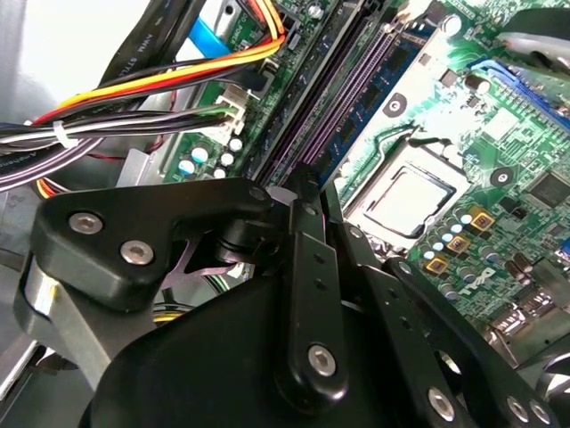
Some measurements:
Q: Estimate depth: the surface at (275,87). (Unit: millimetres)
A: That's 161 mm.
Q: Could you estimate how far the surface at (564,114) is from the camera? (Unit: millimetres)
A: I'd estimate 145 mm.
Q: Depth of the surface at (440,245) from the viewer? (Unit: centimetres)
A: Estimated at 20.2 cm.
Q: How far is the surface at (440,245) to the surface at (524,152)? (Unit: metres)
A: About 0.064 m, straight-line.
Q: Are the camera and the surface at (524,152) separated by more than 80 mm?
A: Yes
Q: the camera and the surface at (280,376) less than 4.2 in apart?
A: Yes
